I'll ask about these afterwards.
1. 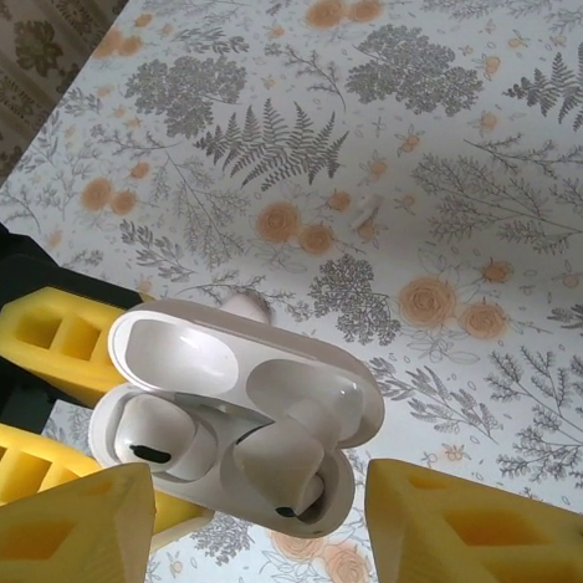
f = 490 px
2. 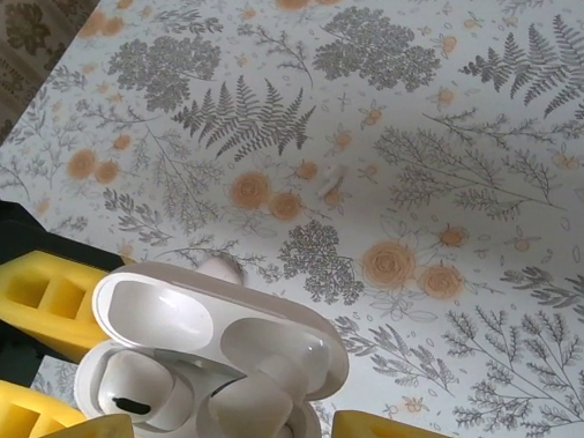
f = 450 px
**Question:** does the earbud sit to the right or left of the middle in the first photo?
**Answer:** left

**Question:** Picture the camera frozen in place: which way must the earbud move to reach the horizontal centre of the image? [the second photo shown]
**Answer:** right

